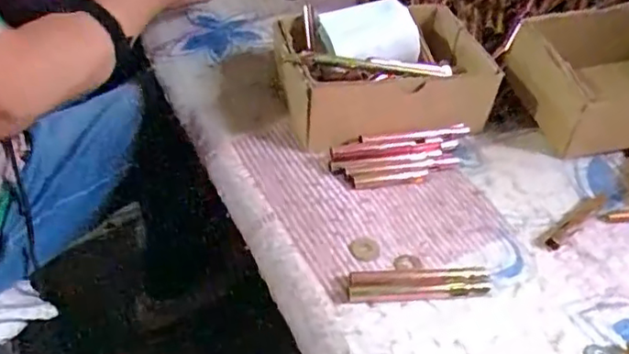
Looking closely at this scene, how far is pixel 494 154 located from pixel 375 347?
0.796ft

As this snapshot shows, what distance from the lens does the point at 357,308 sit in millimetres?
422

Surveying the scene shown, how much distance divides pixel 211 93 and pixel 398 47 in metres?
0.193

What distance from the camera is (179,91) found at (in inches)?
24.68

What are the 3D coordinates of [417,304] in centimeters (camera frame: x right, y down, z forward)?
(7.3, 9.1, 43.0)

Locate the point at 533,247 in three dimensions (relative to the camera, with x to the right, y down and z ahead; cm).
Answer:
(17.4, 5.6, 48.1)

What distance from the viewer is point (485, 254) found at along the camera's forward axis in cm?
47.2

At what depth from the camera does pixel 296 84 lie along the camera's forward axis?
1.748 ft

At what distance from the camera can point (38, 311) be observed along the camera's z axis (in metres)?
0.625

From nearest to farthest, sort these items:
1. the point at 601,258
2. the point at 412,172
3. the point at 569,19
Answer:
1. the point at 601,258
2. the point at 412,172
3. the point at 569,19

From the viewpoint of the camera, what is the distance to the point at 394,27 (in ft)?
1.806

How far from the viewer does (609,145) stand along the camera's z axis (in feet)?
1.834

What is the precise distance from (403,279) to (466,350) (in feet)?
0.211

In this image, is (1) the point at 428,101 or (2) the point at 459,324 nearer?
(2) the point at 459,324

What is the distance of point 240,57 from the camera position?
0.640 metres

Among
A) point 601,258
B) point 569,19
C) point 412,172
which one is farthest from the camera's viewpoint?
point 569,19

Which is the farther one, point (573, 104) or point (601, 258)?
point (573, 104)

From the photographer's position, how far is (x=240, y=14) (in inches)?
27.61

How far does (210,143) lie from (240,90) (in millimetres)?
67

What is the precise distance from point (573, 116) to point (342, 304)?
27.4 centimetres

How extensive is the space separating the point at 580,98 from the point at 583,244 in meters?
0.135

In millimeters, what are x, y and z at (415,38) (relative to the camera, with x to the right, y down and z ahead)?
(97, -132, 569)
